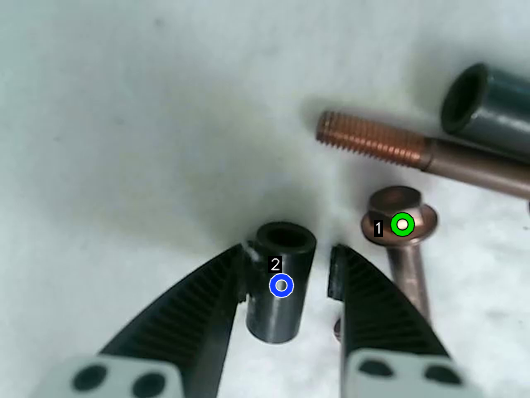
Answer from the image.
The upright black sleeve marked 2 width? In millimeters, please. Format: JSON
{"result_mm": 18}
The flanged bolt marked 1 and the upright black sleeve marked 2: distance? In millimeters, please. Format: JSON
{"result_mm": 39}
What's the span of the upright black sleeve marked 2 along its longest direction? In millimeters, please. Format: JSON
{"result_mm": 39}
